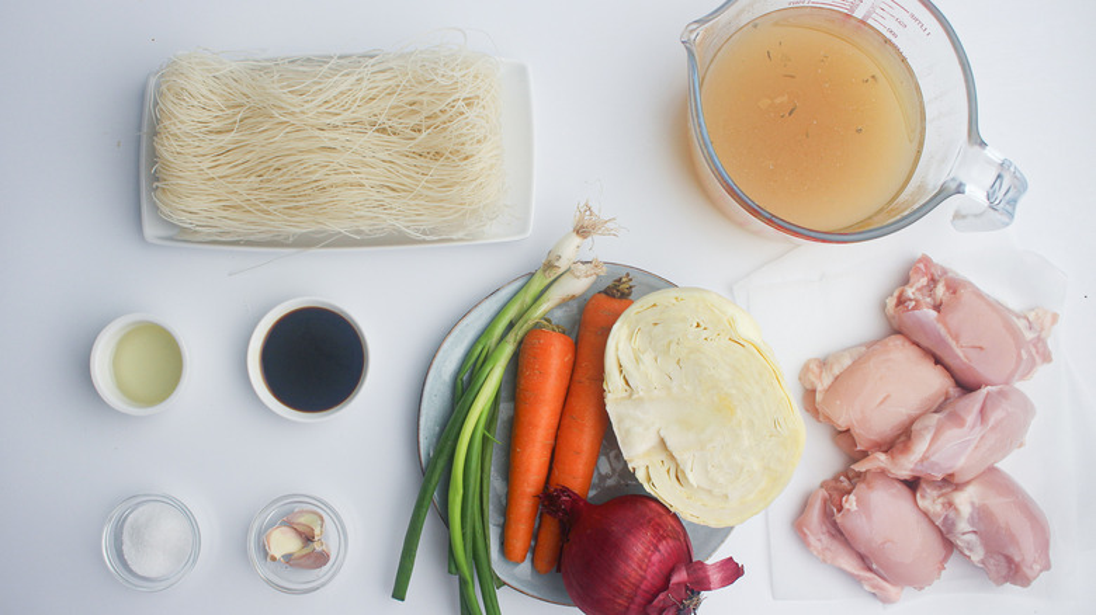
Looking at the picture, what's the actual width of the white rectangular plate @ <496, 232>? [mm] I'd say 153 millimetres.
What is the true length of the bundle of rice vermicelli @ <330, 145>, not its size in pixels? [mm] That's around 229 millimetres.
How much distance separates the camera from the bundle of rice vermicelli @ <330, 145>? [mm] It's roughly 494 millimetres from the lens.
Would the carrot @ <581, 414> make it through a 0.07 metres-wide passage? yes
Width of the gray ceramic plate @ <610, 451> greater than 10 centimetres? yes
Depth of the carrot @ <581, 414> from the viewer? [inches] The camera is 19.7 inches from the carrot @ <581, 414>.
